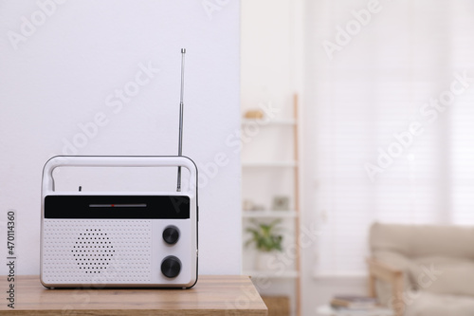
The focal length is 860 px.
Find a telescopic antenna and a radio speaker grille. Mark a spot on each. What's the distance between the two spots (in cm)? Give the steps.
Telescopic antenna: at (180, 126), depth ≈ 138.1 cm
Radio speaker grille: at (97, 250), depth ≈ 125.8 cm
Offset across the image ≈ 21.8 cm
Depth offset = 138.1 − 125.8 = 12.3 cm
Straight-line distance = √(offset across the image² + depth offset²) = √(21.8² + 12.3²) = 25.0 cm
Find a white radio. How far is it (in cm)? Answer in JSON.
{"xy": [120, 228], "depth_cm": 125.8}
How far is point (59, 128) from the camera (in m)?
1.471
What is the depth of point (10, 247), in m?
1.454
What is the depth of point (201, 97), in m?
1.486
